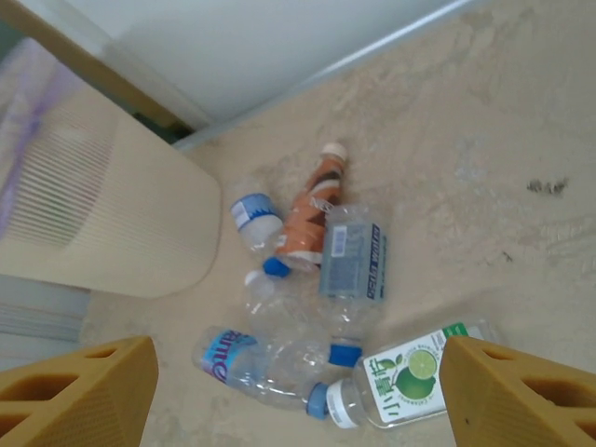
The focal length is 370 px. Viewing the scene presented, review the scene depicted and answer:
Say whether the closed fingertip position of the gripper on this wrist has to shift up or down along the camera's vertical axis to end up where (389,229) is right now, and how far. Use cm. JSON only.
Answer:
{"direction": "up", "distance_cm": 2.5}

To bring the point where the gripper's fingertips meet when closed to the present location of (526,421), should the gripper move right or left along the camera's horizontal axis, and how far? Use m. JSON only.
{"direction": "right", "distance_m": 0.038}

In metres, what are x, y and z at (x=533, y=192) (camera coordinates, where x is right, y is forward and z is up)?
(0.221, 0.338, 0.027)

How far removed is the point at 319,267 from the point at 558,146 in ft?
0.851

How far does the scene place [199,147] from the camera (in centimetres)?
71.0

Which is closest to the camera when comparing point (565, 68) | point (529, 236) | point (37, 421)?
point (37, 421)

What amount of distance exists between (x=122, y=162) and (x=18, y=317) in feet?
1.555

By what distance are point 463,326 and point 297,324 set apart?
163 mm

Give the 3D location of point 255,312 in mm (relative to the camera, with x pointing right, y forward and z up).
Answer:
(-44, 399, -99)

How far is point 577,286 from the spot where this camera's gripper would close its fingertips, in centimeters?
30.2

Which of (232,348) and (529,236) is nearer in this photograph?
(529,236)

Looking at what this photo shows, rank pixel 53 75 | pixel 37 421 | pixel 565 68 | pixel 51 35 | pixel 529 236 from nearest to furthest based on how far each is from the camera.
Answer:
pixel 37 421 < pixel 529 236 < pixel 565 68 < pixel 53 75 < pixel 51 35

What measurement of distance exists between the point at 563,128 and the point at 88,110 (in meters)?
0.502

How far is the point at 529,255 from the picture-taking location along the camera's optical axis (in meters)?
0.321

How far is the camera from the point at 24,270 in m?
0.438

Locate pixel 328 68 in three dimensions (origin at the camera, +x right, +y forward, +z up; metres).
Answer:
(0.052, 0.585, 0.244)

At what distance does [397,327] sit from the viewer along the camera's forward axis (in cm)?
36.3

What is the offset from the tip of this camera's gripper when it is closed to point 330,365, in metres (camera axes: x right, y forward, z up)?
(0.036, 0.297, -0.120)

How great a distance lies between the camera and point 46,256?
411 mm

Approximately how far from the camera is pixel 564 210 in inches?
12.50

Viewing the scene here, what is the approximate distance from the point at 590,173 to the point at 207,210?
0.463 meters

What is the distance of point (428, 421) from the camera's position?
0.316m

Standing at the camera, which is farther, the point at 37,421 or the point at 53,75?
the point at 53,75

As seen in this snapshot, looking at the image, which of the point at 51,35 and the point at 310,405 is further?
the point at 51,35

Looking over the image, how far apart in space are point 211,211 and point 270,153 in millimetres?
130

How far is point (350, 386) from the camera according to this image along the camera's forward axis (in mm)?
330

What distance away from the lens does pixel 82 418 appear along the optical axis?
6.5 centimetres
